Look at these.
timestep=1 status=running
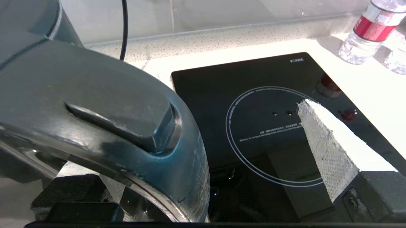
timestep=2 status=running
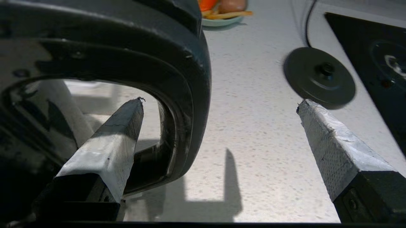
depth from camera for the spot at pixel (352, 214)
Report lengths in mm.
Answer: 76
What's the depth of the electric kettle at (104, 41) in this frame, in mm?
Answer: 55
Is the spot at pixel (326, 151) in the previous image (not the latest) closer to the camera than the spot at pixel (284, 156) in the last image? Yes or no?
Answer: yes
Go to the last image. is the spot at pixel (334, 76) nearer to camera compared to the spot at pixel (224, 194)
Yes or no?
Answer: no
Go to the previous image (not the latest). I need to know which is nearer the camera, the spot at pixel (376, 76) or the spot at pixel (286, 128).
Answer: spot at pixel (286, 128)
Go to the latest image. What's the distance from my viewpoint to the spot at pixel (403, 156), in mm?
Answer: 343
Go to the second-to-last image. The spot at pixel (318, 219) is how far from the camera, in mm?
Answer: 267
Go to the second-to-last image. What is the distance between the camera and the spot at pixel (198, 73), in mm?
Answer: 425
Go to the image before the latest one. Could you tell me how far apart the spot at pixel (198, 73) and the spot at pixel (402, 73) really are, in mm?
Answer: 468
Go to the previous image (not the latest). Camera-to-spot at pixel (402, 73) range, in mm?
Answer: 465
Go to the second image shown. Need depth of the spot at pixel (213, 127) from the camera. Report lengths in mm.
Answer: 297
